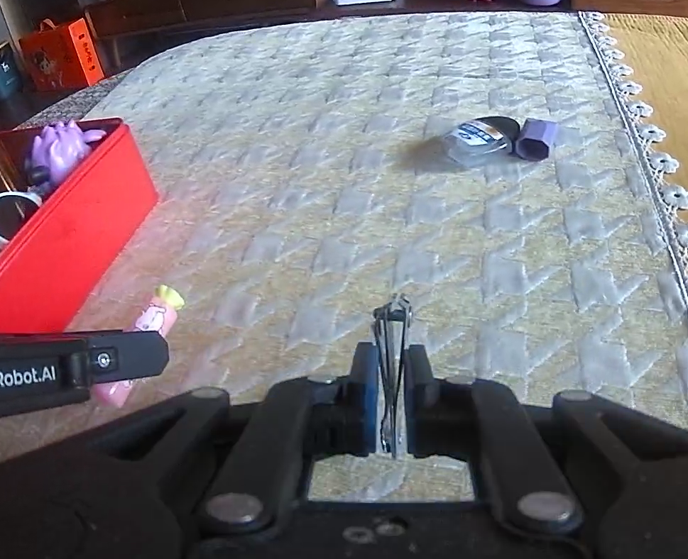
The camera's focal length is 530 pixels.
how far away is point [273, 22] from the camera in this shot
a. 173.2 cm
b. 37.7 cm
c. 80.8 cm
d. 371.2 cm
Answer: a.
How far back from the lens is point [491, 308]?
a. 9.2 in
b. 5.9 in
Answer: a.
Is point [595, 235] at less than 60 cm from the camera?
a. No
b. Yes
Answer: b.
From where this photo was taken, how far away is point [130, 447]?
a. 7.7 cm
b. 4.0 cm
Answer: a.
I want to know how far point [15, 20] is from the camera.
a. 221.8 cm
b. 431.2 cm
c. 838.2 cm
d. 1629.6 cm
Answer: a.
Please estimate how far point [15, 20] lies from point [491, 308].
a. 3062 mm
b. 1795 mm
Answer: a.
